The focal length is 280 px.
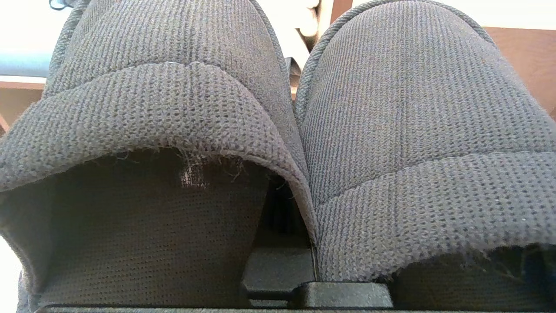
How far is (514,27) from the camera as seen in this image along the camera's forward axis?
0.60 metres

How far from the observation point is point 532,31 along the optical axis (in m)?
0.61
